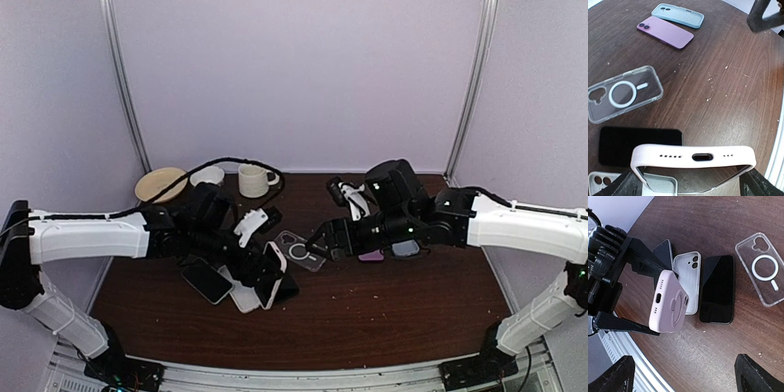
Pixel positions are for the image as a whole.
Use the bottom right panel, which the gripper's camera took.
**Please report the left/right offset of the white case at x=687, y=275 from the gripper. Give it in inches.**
Right by 0.5 inches.

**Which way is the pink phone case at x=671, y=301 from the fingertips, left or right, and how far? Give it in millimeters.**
Left by 15 millimeters.

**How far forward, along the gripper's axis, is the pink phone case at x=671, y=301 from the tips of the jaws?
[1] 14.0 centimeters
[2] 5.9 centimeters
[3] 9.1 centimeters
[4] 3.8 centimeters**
3

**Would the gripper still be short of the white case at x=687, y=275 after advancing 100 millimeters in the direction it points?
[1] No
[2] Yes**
2

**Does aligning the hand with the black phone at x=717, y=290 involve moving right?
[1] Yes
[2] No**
1

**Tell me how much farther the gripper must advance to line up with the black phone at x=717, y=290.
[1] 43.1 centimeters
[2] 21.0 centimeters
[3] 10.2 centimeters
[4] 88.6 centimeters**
2

